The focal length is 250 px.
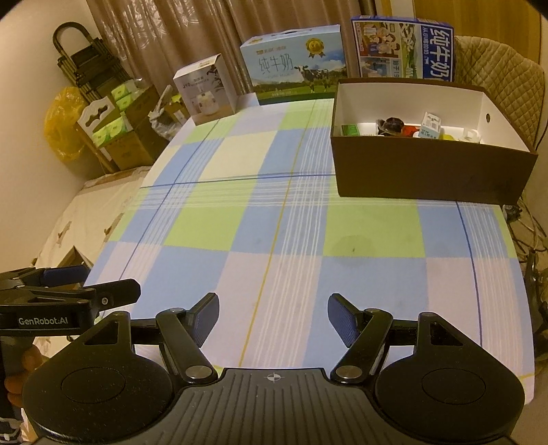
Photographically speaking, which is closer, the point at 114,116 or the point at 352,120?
the point at 352,120

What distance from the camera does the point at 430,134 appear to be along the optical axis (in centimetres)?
37.5

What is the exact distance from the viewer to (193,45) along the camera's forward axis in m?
1.303

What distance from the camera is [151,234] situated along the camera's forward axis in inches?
18.99

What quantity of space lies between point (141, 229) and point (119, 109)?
51.21 inches

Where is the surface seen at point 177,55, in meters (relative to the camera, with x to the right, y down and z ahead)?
(-0.671, -1.264, 1.365)

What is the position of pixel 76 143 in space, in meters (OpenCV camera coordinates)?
(-1.229, -0.585, 1.175)

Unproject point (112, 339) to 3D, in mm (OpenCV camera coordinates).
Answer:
(-55, 35, 71)

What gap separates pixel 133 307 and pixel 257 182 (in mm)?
325

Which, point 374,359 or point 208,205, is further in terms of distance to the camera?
point 208,205

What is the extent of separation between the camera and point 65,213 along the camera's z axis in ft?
4.289

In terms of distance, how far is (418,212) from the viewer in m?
0.354

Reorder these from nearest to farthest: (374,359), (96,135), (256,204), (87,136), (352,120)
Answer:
(374,359) → (256,204) → (352,120) → (96,135) → (87,136)

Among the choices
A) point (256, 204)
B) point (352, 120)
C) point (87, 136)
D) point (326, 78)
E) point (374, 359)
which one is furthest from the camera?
point (87, 136)

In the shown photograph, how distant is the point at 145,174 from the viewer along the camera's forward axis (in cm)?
120.2

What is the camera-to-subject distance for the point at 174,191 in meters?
0.552

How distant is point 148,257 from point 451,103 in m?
0.707

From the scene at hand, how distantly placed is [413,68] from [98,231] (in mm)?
1420

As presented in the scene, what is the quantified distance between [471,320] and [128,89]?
5.852 feet

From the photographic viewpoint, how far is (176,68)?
1442 millimetres

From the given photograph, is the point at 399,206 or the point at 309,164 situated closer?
the point at 399,206

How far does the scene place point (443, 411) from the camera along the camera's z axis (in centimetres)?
3.7

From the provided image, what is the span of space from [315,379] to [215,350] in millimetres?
287
